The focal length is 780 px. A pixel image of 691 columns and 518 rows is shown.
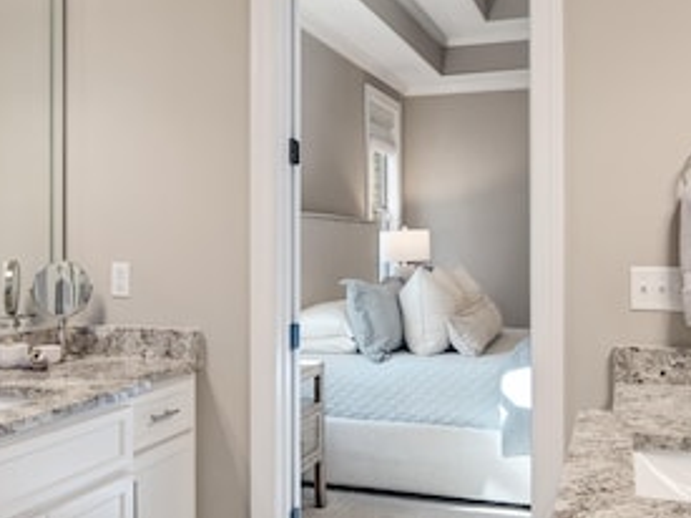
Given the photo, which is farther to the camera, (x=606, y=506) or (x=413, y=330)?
(x=413, y=330)

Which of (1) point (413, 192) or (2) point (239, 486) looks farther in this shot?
(1) point (413, 192)

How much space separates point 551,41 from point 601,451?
119cm

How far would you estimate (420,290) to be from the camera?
4.20 meters

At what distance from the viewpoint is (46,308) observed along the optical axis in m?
2.49

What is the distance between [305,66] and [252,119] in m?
2.62

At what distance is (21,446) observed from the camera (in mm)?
1654

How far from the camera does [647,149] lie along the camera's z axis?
201 cm

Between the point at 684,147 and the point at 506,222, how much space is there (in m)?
4.66

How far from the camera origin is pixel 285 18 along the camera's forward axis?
2406 mm

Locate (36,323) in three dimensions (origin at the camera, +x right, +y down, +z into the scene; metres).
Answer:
(-1.01, 0.21, 2.57)

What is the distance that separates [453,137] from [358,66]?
1355 millimetres

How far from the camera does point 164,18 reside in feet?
8.26

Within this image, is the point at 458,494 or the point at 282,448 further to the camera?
the point at 458,494

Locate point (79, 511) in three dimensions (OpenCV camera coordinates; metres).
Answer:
(-0.62, 0.59, 1.81)

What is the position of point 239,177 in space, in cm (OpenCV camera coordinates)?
(-32, -25, 241)

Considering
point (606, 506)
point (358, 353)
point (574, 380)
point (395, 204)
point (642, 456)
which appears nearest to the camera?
point (606, 506)

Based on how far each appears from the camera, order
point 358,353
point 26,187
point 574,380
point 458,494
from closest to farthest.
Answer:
1. point 574,380
2. point 26,187
3. point 458,494
4. point 358,353

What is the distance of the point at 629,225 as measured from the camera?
2025 mm

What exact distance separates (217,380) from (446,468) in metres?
1.40

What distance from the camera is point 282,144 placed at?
7.86 ft

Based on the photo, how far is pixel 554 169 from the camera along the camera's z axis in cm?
207

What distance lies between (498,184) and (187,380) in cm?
469
